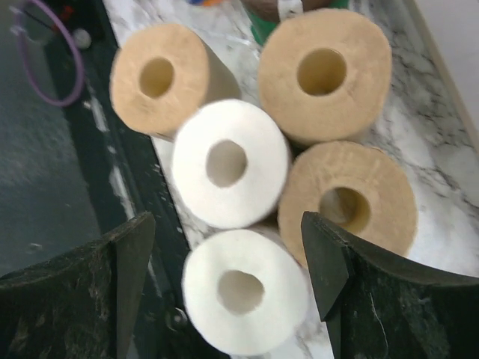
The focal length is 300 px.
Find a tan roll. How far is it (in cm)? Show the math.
Position in the image: (167, 74)
Edges: (114, 107), (212, 51)
Size in pixels = √((212 - 114)² + (107 - 51)²) = 113 px
Actual size ≈ 11.4 cm
Depth = focal length · actual size / size in pixels = 300 · 11.4 / 113 = 30.3 cm
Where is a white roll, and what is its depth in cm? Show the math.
Position in the image: (230, 164)
Edges: (203, 108), (259, 221)
Size in pixels = √((259 - 203)² + (221 - 108)²) = 126 px
Actual size ≈ 11.1 cm
Depth = focal length · actual size / size in pixels = 300 · 11.1 / 126 = 26.4 cm
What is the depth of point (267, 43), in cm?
25.6
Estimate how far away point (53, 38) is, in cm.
46.4
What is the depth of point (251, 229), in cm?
25.2
